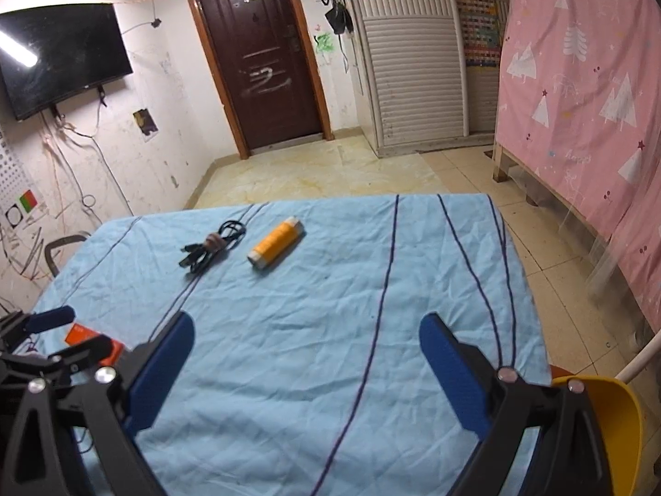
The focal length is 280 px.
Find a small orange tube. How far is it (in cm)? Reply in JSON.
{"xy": [290, 229], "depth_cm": 25.1}
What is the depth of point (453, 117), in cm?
176.4
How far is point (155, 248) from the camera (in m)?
0.30
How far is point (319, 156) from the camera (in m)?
2.26
